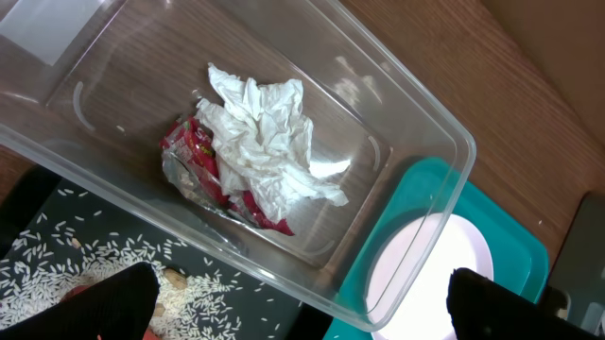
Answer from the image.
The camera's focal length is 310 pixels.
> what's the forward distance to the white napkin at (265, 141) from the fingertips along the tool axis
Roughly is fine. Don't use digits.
Eighteen centimetres.
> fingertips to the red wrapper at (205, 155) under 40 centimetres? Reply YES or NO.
YES.
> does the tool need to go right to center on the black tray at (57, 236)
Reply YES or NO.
NO.
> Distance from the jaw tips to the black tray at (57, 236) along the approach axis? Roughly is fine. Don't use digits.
Twelve centimetres.
